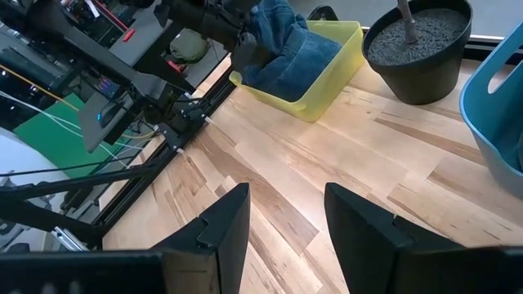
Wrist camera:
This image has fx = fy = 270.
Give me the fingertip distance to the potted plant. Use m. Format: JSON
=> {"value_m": 0.320}
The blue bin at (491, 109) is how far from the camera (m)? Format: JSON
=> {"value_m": 0.256}
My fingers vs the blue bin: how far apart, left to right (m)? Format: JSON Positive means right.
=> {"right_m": 0.208}
